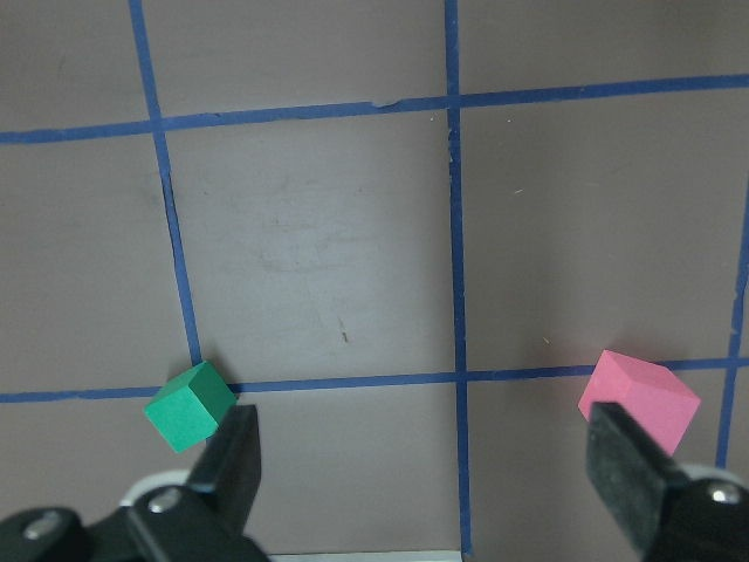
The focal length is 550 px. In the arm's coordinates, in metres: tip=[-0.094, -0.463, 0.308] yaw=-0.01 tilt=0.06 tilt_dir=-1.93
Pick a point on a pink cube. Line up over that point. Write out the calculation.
Pink cube: at (648, 391)
Going straight down, the gripper lands at: (413, 229)
Error right in the image: about 0.182 m
Error up in the image: about -0.120 m
Image right, in the arm's axes = (cos(yaw), sin(yaw)) = (cos(-0.01), sin(-0.01)) = (1.000, -0.010)
Image up, in the arm's axes = (-sin(yaw), cos(yaw)) = (0.010, 1.000)
Move = error right * image right + error up * image up = 0.182 * (1.000, -0.010) + (-0.120) * (0.010, 1.000) = (0.181, -0.122) m
Goal = tip + move = (-0.094, -0.463) + (0.181, -0.122) = (0.087, -0.585) m
Distance to move = sqrt(0.181^2 + (-0.122)^2) = 0.218 m
Lined up already (within 0.02 m)? 0.218 >= 0.02, so no
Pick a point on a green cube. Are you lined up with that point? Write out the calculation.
Green cube: at (185, 410)
Going straight down, the gripper lands at: (413, 229)
Error right in the image: about -0.189 m
Error up in the image: about -0.139 m
Image right, in the arm's axes = (cos(yaw), sin(yaw)) = (cos(-0.01), sin(-0.01)) = (1.000, -0.010)
Image up, in the arm's axes = (-sin(yaw), cos(yaw)) = (0.010, 1.000)
Move = error right * image right + error up * image up = -0.189 * (1.000, -0.010) + (-0.139) * (0.010, 1.000) = (-0.190, -0.137) m
Goal = tip + move = (-0.094, -0.463) + (-0.190, -0.137) = (-0.284, -0.600) m
Distance to move = sqrt((-0.190)^2 + (-0.137)^2) = 0.234 m
Lined up (within 0.02 m)? 0.234 >= 0.02, so no
